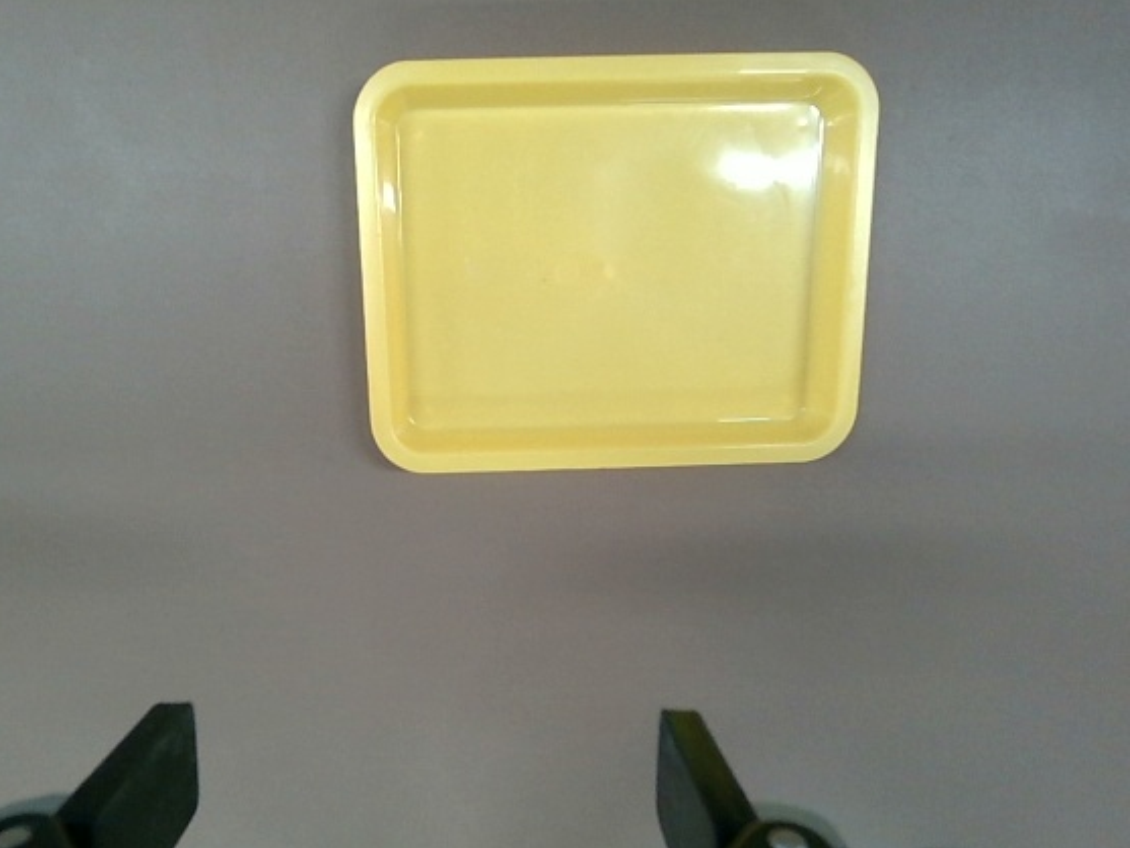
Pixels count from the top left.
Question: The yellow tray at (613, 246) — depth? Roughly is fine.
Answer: About 54 cm

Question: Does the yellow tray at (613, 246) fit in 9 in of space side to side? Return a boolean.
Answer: False

